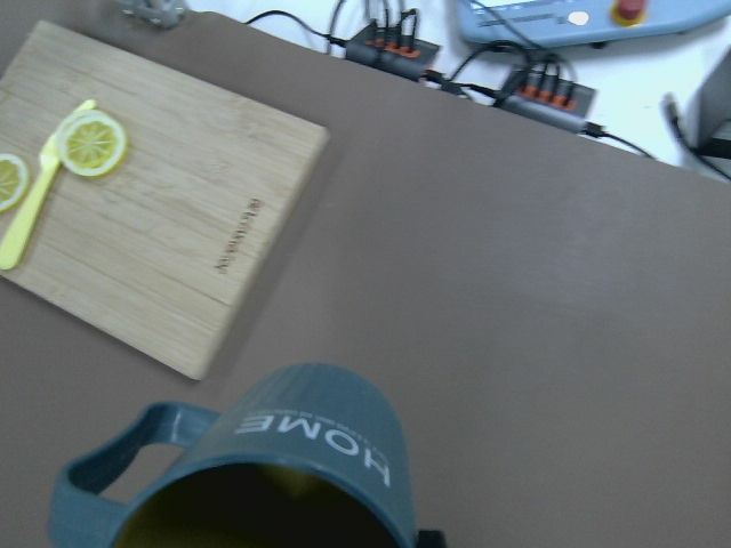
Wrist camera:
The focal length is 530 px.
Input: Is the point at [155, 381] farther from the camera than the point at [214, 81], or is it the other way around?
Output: The point at [214, 81]
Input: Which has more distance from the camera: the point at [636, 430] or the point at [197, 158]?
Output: The point at [197, 158]
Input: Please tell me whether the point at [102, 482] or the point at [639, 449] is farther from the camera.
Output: The point at [639, 449]
